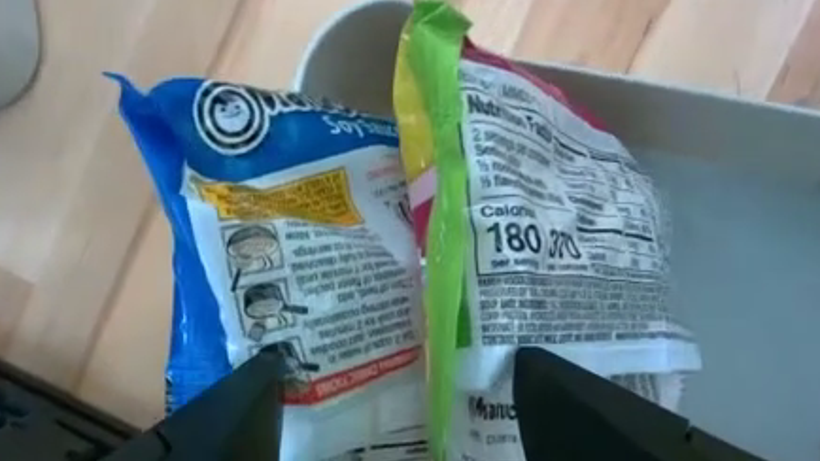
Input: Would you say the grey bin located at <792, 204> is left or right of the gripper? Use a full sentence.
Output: From the hand's current position, the grey bin located at <792, 204> is to the right.
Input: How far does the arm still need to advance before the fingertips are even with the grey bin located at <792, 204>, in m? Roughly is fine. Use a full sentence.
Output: In the gripper's forward direction, the gap from the tips to the grey bin located at <792, 204> measures 0.11 m.
